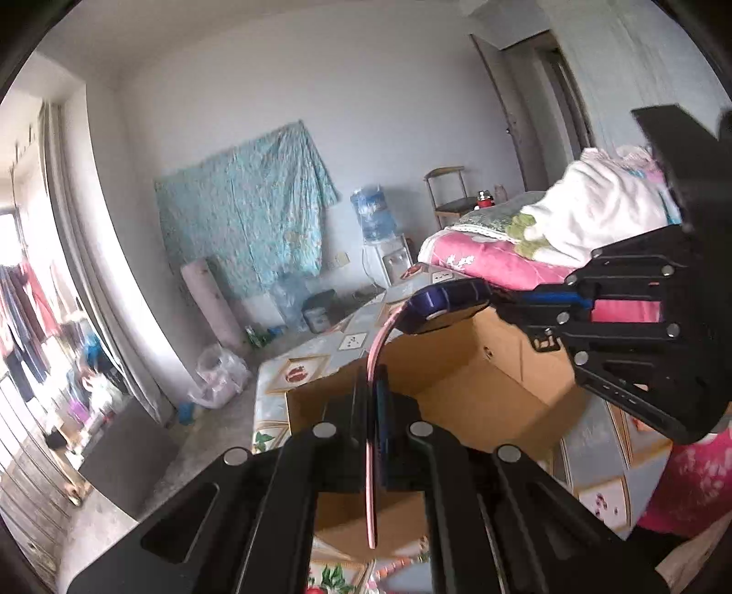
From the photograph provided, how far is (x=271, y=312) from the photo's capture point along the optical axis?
6.842 feet

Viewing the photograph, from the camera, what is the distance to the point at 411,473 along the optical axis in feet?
0.23

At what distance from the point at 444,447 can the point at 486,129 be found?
9.474 ft

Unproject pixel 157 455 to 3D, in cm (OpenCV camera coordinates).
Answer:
(-107.0, 75.9, 99.3)

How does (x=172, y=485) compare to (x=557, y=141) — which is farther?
(x=557, y=141)

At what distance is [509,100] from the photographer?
6.174 ft

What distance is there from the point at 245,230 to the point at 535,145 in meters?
2.85

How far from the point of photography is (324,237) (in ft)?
6.75

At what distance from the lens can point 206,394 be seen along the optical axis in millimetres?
1387

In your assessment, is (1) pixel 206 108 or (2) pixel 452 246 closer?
(2) pixel 452 246

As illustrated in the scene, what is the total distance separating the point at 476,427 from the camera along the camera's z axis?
0.32 metres

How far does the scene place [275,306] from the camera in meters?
2.03

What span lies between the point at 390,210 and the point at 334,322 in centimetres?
90.8

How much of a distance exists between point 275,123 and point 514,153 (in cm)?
225.3

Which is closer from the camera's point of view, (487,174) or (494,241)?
(494,241)

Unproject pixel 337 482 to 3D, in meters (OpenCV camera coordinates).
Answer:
(-0.008, 0.051, 0.070)

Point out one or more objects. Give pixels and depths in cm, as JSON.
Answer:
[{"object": "worktop", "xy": [293, 370], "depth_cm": 62.2}, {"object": "watch", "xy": [438, 304], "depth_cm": 12.8}, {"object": "open cardboard box", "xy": [481, 393], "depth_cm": 36.5}]

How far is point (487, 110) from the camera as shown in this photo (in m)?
2.04
